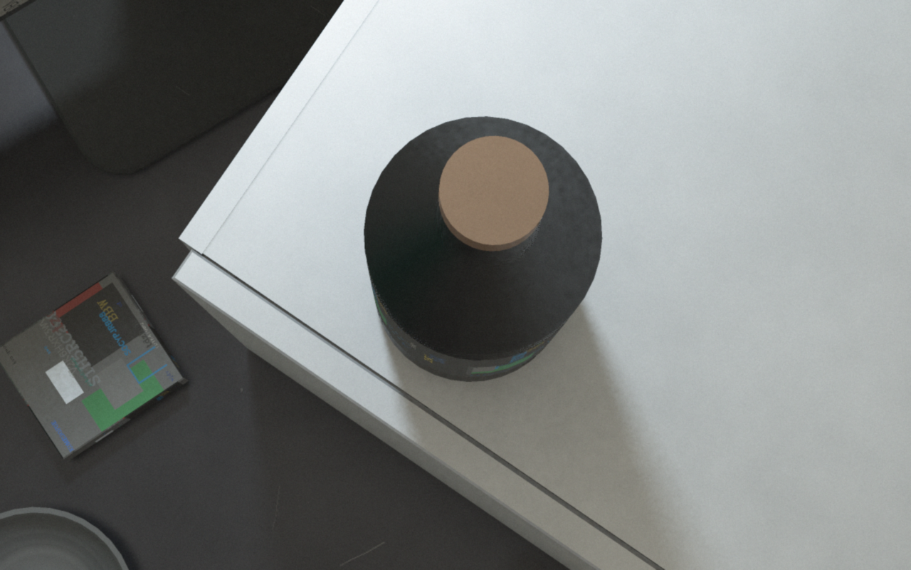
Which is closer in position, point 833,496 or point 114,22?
point 833,496

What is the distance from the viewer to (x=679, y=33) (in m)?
1.006

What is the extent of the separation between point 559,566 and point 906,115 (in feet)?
1.639

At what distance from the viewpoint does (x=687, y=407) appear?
39.12 inches

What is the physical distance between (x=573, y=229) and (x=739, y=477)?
237 mm

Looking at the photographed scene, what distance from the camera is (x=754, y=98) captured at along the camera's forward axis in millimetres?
1004

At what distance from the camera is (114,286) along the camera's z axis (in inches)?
55.75

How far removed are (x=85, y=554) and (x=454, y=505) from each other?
0.208m

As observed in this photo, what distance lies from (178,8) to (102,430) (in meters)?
0.243

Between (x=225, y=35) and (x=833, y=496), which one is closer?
(x=833, y=496)

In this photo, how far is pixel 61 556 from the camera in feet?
4.678

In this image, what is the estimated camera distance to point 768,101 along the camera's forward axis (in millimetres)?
1004

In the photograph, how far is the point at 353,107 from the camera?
100.2cm

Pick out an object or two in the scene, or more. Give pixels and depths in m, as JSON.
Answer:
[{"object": "bottle", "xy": [480, 246], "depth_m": 0.703}]

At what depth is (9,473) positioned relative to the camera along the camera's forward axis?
1.434 m

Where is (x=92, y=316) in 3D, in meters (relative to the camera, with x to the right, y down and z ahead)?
(-0.201, 0.018, 1.414)

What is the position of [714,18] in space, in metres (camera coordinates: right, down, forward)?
(0.102, -0.105, 1.007)

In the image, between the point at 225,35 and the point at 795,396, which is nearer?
the point at 795,396
